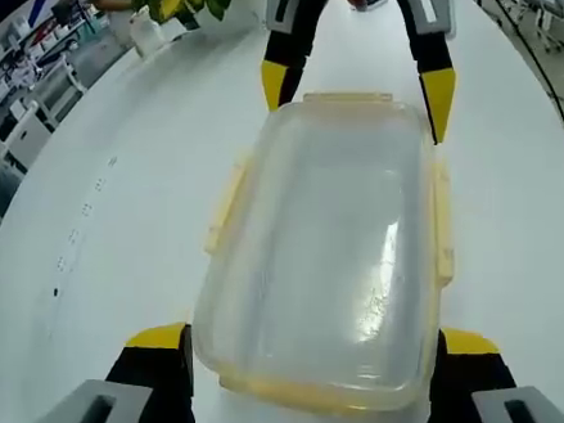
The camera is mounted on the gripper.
- please estimate depth for point (111, 233)
- around 27.4 centimeters
- Find the real distance, not the image one, between point (532, 138) and point (171, 329).
- around 33.8 centimeters
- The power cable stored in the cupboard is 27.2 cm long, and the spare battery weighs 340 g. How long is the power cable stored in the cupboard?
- The power cable is 27.2 cm long.
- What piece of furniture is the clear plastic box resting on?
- Table
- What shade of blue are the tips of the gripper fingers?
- The tips of the gripper fingers are yellow, not blue.
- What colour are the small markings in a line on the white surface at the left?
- Black
- From the camera's point of view, is point (171, 329) or point (538, 255) farther away?
- point (538, 255)
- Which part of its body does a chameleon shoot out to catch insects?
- Its long, sticky tongue
- Do you think point (501, 152) or the white table at (127, 206) is closer to the camera?
- point (501, 152)
